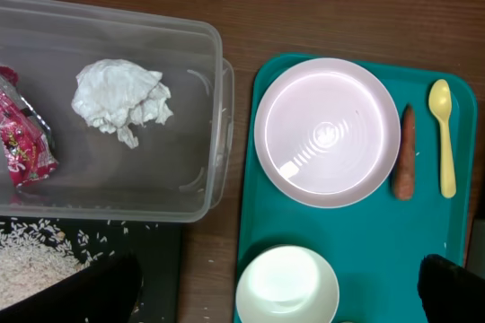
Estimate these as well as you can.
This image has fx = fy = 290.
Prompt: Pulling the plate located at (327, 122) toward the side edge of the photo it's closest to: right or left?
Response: right

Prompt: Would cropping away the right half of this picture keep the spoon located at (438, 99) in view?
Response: no

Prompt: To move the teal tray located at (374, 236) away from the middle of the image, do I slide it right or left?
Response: right

